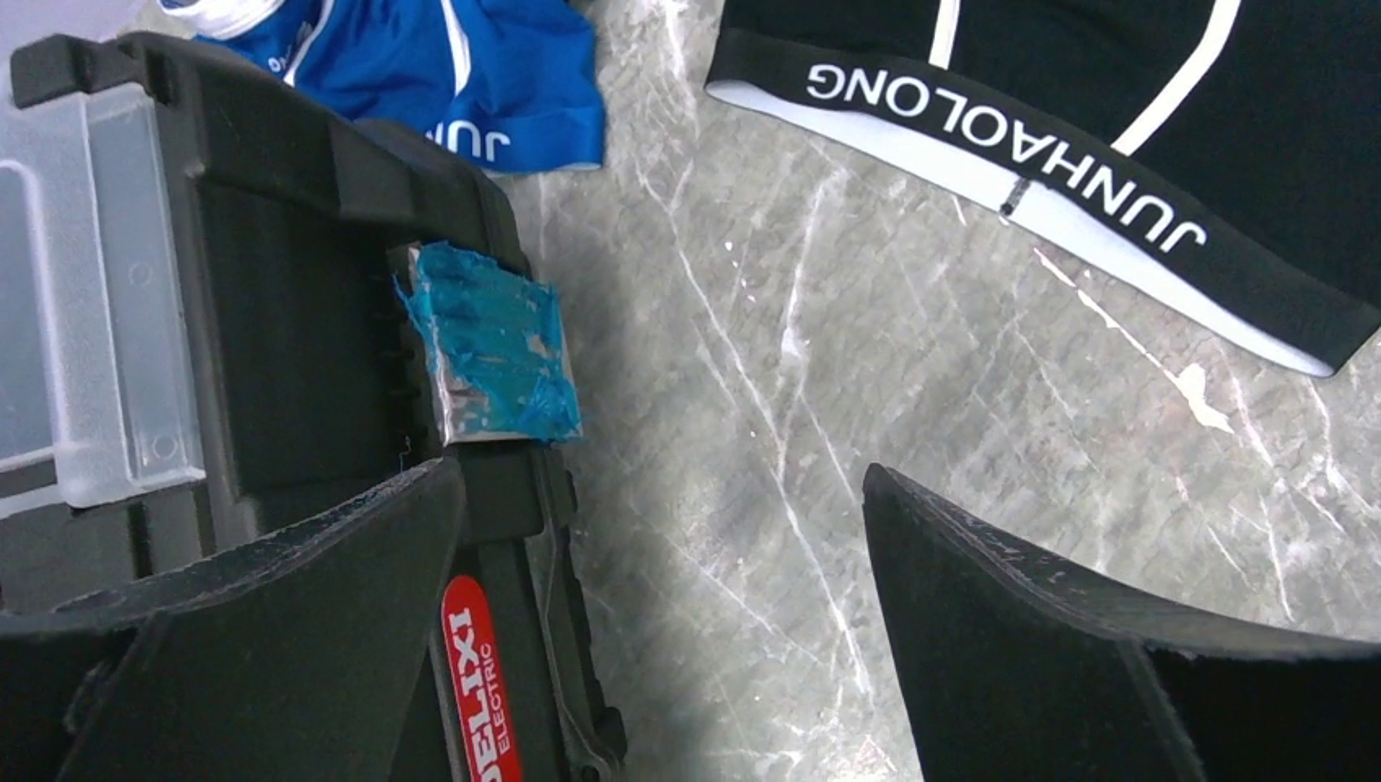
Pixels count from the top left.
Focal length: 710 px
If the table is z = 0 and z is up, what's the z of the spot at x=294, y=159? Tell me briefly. The spot at x=294, y=159 is 182 mm above the table.
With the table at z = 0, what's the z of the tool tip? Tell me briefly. The tool tip's height over the table is 199 mm.
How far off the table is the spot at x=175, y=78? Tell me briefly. Relative to the table, the height of the spot at x=175, y=78 is 205 mm.
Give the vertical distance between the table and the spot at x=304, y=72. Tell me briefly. Relative to the table, the height of the spot at x=304, y=72 is 34 mm.
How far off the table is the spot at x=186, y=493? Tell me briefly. Measured up from the table, the spot at x=186, y=493 is at 206 mm.
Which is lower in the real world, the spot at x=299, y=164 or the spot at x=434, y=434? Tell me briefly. The one that's lower is the spot at x=434, y=434.
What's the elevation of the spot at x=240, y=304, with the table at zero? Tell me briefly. Relative to the table, the height of the spot at x=240, y=304 is 198 mm.
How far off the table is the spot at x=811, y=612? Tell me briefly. Relative to the table, the height of the spot at x=811, y=612 is 0 mm.
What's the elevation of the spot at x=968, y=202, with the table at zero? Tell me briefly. Relative to the table, the height of the spot at x=968, y=202 is 0 mm.
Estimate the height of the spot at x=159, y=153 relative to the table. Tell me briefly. Measured up from the table, the spot at x=159, y=153 is at 206 mm.
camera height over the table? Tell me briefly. The lens's height over the table is 346 mm.
